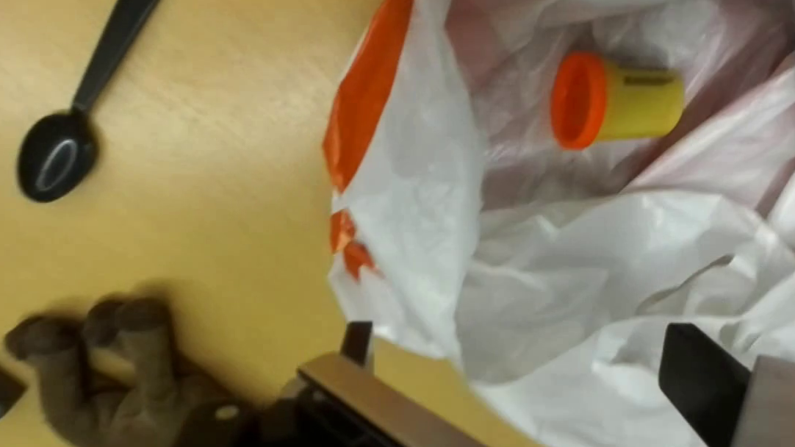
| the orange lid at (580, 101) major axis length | 50 mm. |
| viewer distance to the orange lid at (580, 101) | 297 mm. |
